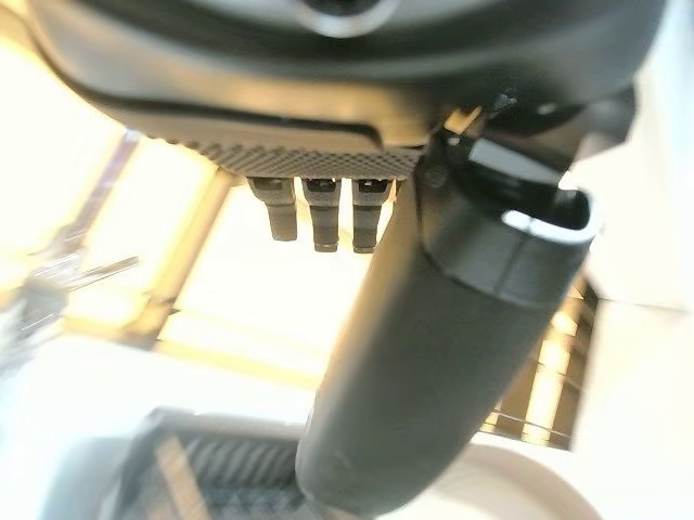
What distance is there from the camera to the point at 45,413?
26.7 cm

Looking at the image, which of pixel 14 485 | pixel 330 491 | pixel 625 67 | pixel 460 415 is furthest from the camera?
pixel 14 485

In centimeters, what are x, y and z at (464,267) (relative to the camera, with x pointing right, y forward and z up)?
(1.5, 5.0, 0.1)

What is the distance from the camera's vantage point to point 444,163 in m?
0.052

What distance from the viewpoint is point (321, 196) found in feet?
0.439

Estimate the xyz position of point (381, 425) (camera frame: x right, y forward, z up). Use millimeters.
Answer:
(4, 71, -33)

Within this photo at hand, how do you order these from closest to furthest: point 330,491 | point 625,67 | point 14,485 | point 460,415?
point 625,67
point 460,415
point 330,491
point 14,485

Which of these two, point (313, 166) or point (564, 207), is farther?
point (313, 166)

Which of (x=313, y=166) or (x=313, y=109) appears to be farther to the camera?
(x=313, y=166)

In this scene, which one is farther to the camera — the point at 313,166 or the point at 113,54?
the point at 313,166

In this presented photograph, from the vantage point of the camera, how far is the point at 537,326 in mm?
54

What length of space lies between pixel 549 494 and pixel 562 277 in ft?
1.083

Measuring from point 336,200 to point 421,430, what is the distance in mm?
97

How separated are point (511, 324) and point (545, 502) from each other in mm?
328

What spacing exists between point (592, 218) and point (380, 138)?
0.116 ft

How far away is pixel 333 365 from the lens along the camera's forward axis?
79mm

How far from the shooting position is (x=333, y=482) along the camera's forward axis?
87mm

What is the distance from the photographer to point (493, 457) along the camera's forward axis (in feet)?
1.045

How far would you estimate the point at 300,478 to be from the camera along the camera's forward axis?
0.100m

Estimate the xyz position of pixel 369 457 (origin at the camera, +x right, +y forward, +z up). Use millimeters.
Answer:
(1, 78, -43)

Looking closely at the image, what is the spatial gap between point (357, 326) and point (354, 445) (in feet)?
0.102

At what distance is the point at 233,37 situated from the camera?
39 millimetres

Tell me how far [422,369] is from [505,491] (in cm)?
32.4
